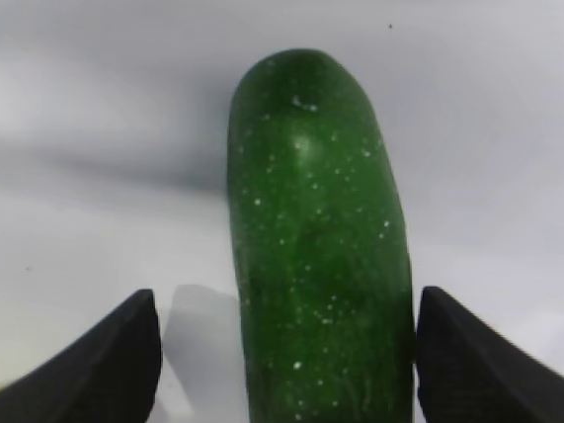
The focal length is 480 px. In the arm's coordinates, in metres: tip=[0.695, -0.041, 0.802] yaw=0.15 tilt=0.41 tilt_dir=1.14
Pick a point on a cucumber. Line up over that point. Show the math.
Cucumber: at (314, 227)
Where the gripper would land: (286, 320)
Offset right in the image ≈ 0.001 m
Offset up in the image ≈ 0.025 m
Image right, in the arm's axes = (cos(yaw), sin(yaw)) = (cos(0.15), sin(0.15)) = (0.989, 0.149)
Image up, in the arm's axes = (-sin(yaw), cos(yaw)) = (-0.149, 0.989)
Move = offset right × image right + offset up × image up = 0.001 × (0.989, 0.149) + 0.025 × (-0.149, 0.989) = (-0.003, 0.025) m
Goal = tip + move = (0.695, -0.041) + (-0.003, 0.025) = (0.692, -0.016) m
Distance to move = √((-0.003)² + 0.025²) = 0.025 m
Lined up to begin with (within 0.02 m)? 0.025 ≥ 0.02, so no
